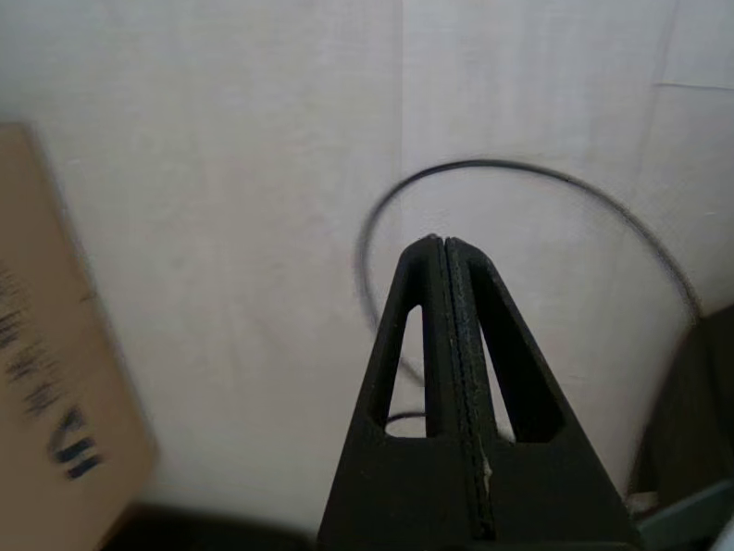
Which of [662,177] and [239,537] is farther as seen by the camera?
[239,537]

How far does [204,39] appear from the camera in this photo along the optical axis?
0.548m

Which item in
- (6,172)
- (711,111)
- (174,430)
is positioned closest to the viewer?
(711,111)

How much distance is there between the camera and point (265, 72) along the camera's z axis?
0.549 metres

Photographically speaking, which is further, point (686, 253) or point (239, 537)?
point (239, 537)

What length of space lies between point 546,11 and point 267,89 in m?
0.251

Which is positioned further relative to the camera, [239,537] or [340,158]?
[239,537]

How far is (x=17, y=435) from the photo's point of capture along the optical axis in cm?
68.7

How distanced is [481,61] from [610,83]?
0.103 m

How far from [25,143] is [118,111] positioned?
124 mm

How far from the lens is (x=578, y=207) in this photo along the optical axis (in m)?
0.536

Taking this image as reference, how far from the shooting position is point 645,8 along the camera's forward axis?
0.437m

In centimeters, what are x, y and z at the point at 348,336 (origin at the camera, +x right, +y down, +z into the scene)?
(-2.3, 7.1, 70.4)

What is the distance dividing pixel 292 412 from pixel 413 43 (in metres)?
0.507

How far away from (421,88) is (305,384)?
41.3cm

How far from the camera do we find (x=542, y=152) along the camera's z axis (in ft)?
1.699

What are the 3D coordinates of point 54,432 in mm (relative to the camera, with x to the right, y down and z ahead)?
(-380, 191, 741)

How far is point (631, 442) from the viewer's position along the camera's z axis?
0.662 metres

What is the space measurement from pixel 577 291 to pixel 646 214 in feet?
0.331

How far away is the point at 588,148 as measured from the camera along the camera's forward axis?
0.504 m

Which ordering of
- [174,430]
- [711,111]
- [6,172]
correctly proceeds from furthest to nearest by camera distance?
[174,430], [6,172], [711,111]

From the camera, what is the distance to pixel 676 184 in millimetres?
499

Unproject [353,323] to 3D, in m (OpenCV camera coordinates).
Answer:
(-0.017, 0.055, 0.691)
